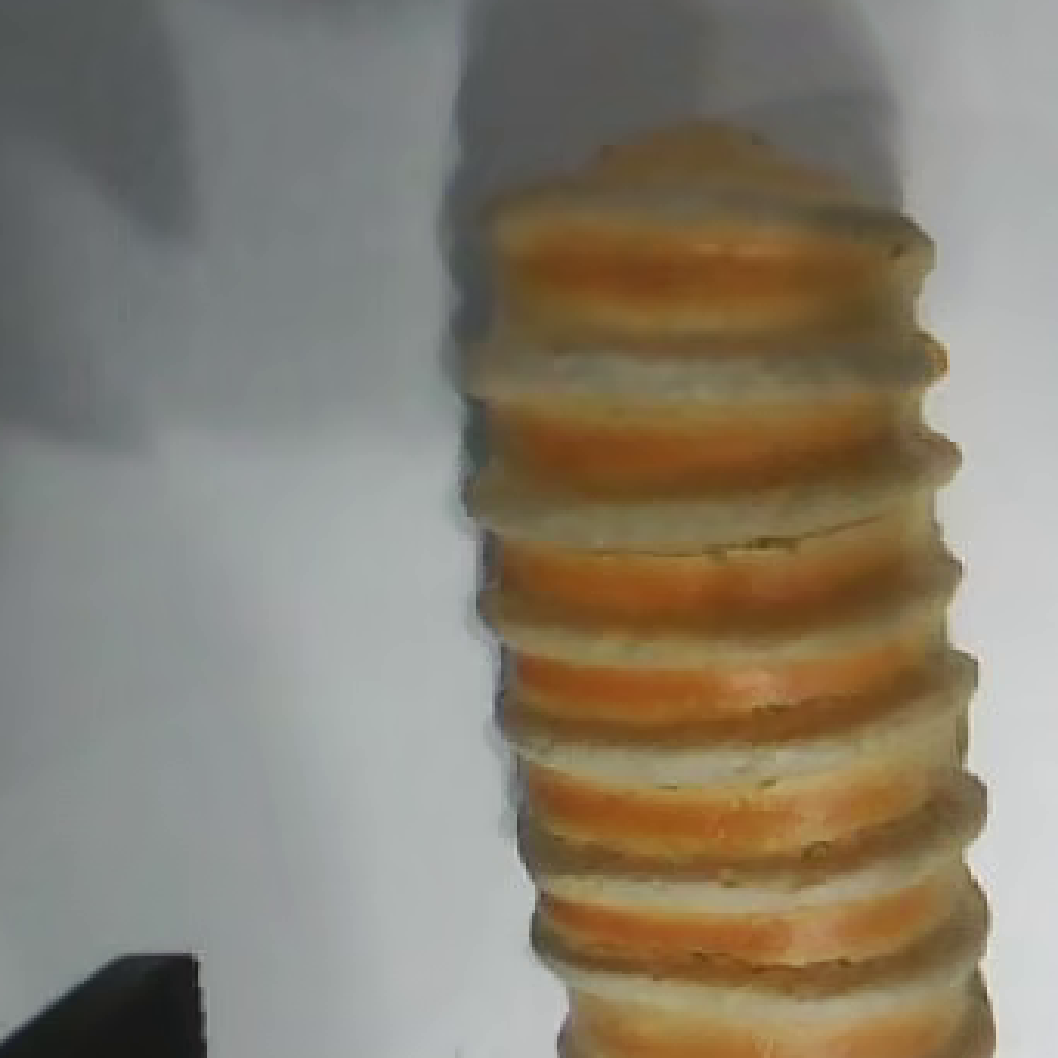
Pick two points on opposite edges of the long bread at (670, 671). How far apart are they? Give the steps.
True size ≈ 5.5 cm
Edge pixels: (498, 687), (957, 647)
Apparent size = sqrt((957 - 498)^2 + (687 - 647)^2) = 461 px
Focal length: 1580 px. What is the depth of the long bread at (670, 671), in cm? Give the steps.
Distance = focal length * true size / apparent size = 1580 * 5.5 / 461 = 18.9 cm
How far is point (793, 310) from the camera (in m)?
0.177
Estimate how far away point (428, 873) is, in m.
0.239
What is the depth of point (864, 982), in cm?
18.1
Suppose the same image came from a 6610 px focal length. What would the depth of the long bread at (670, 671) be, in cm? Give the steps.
Distance = focal length * true size / apparent size = 6610 * 5.5 / 461 = 78.9 cm
